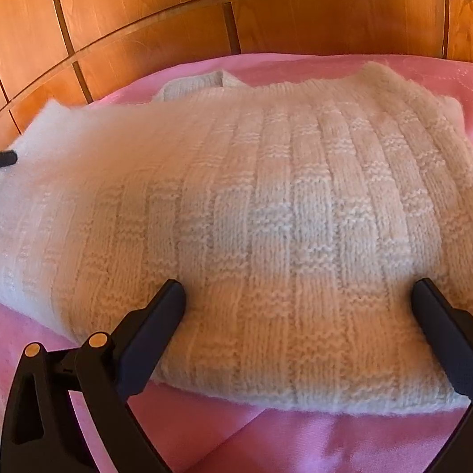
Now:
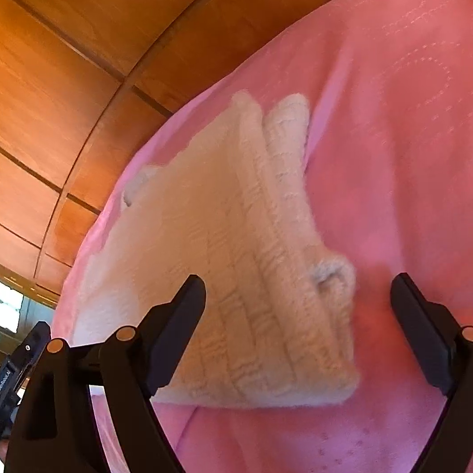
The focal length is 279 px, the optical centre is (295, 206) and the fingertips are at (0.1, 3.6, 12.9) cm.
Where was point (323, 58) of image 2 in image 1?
[461, 99]
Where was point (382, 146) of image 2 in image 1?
out of view
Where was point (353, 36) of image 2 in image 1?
out of view
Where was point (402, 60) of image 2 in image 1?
out of view
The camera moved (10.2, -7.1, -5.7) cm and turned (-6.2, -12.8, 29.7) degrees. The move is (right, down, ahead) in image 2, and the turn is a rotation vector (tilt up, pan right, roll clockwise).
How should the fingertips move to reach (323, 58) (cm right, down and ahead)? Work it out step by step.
In image 1: (461, 99)
Lens distortion: too large to triangulate
Depth by eye ≈ 25.1 cm
Right of the camera ≈ 2.9 cm
Down from the camera ≈ -14.9 cm
Offset = (right, down, depth) - fingertips = (2.9, -14.9, 25.1) - (0.1, 3.6, 12.9) = (2.8, -18.5, 12.2) cm
Would closing now pinch that exact spot? no
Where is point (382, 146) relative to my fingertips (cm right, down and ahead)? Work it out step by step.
In image 1: out of view, so can't triangulate
Depth by eye ≈ 16.4 cm
Right of the camera ≈ 5.4 cm
Down from the camera ≈ -3.7 cm
Offset = (right, down, depth) - fingertips = (5.4, -3.7, 16.4) - (0.1, 3.6, 12.9) = (5.3, -7.3, 3.5) cm
Would closing now pinch that exact spot? no
